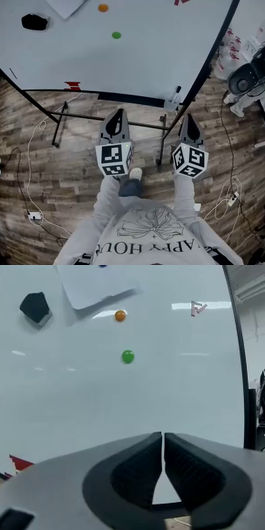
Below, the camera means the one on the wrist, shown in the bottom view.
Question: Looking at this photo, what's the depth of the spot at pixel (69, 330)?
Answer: Roughly 35.0 cm.

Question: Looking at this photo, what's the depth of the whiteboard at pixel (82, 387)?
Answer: Roughly 35.0 cm.

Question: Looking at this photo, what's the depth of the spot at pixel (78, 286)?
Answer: Roughly 33.7 cm.

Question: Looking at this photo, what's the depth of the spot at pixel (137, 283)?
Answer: Roughly 33.0 cm.

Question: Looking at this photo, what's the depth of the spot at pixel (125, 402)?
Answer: Roughly 34.5 cm.

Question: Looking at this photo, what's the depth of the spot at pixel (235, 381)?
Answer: Roughly 32.5 cm.

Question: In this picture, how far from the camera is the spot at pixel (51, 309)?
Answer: I'd say 35.2 cm.

